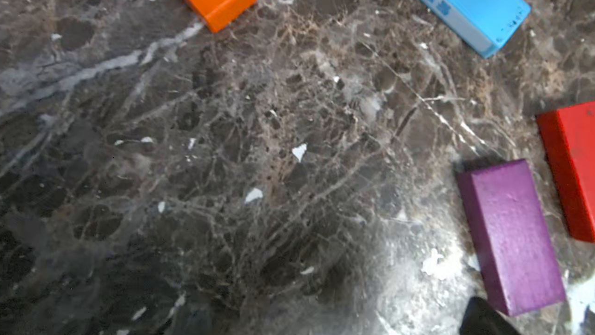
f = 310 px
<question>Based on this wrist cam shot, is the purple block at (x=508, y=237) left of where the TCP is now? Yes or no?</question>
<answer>no</answer>
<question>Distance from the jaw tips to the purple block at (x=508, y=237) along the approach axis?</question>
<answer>Around 0.042m forward.</answer>
